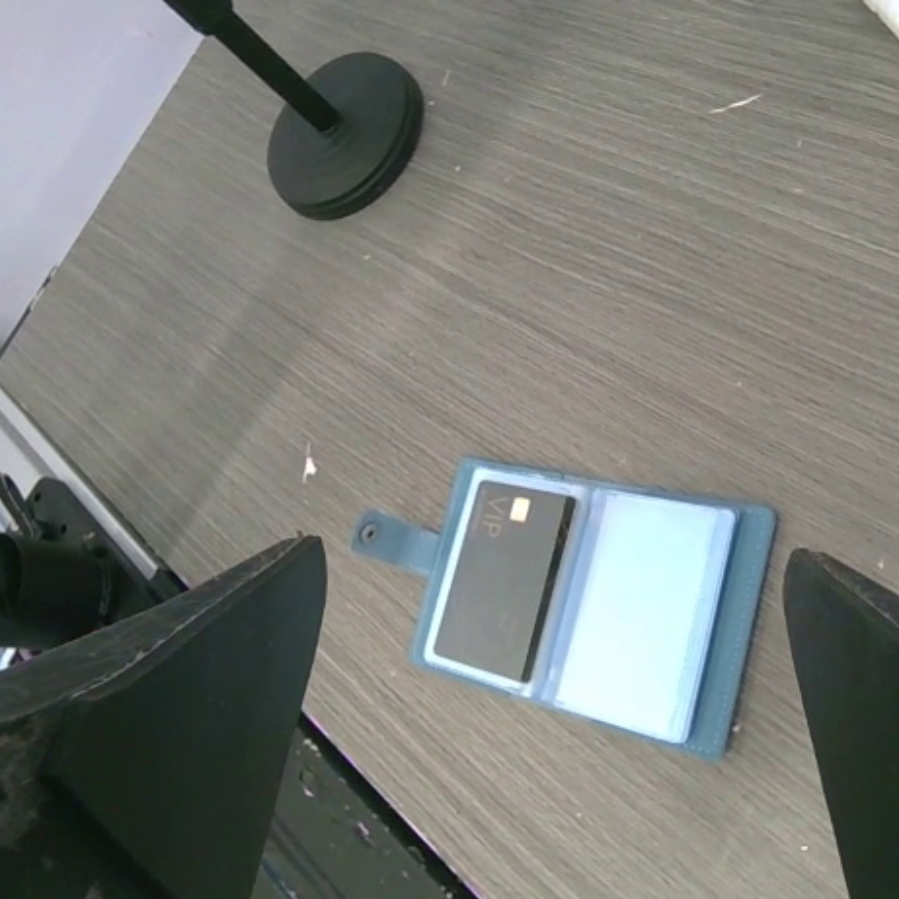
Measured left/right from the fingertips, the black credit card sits 24 mm left.
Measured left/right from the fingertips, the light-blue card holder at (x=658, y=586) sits 42 mm right.
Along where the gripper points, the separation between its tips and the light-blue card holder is 105 mm.
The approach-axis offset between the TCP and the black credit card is 124 mm.
